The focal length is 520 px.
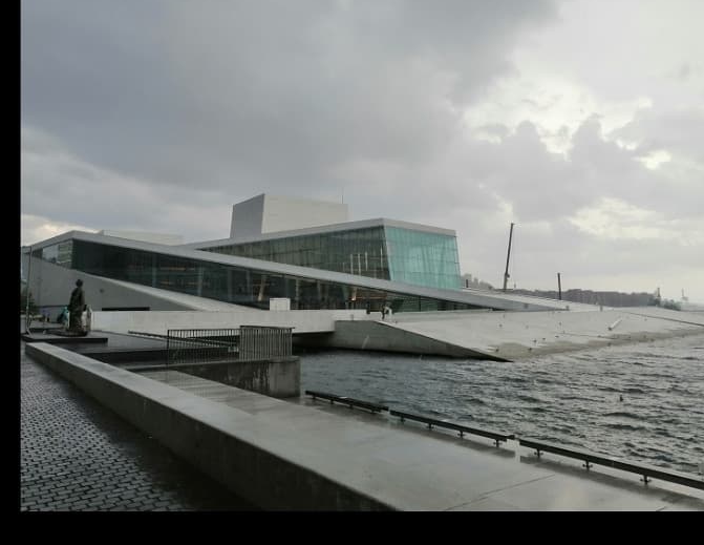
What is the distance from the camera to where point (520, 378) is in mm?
18233

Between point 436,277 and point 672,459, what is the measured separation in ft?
130

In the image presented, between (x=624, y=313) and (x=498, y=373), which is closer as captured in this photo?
(x=498, y=373)

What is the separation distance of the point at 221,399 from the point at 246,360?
165 inches

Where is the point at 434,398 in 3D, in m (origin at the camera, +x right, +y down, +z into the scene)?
(2.34, 3.55, 14.66)

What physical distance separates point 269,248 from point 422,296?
17.6 m

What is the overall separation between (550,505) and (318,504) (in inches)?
65.6

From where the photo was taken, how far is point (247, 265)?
1512 inches

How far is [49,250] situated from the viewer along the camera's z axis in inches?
1665

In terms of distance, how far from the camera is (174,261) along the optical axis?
37.5 m

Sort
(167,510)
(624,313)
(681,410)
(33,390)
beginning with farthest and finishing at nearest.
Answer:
1. (624,313)
2. (681,410)
3. (33,390)
4. (167,510)

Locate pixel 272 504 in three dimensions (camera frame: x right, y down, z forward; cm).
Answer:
(-60, 173, 391)

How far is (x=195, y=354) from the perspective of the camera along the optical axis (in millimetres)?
14310

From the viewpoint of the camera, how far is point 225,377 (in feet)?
41.9

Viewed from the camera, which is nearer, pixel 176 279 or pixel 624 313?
pixel 176 279

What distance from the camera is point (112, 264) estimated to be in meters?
36.9

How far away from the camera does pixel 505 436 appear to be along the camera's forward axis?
25.3ft

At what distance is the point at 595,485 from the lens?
14.7 feet

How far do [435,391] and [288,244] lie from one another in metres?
34.9

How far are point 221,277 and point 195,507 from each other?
3480 centimetres

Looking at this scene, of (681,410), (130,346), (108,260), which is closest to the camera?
(681,410)

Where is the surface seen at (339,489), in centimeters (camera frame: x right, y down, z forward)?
(-8, 134, 321)
